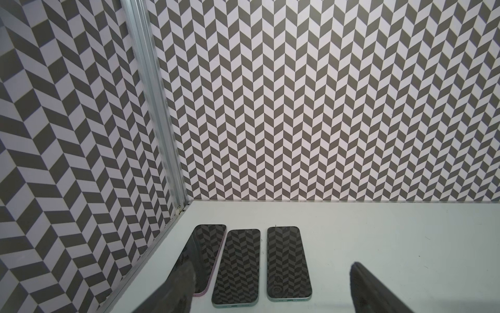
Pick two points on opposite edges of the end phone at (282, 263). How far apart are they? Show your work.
Physical size ≈ 7.2 cm
Opposite edges: (267, 264), (306, 263)
Apparent size = sqrt((306 - 267)^2 + (264 - 263)^2) = 39 px
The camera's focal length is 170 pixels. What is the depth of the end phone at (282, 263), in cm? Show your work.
Distance from the camera = focal length * physical size / apparent size = 170 * 7.2 / 39 = 31.4 cm
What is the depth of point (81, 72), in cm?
26.9
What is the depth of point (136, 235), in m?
0.374
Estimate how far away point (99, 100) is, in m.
0.295
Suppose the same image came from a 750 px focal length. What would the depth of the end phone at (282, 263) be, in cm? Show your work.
Distance from the camera = focal length * physical size / apparent size = 750 * 7.2 / 39 = 138.5 cm
